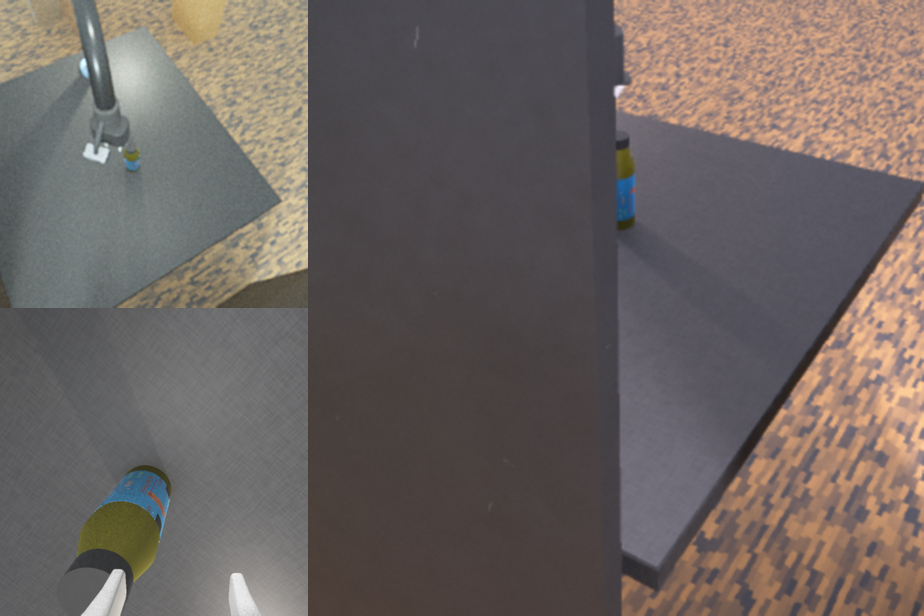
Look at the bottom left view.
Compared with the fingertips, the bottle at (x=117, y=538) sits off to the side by three centimetres left.
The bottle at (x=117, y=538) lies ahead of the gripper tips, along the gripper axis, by four centimetres.
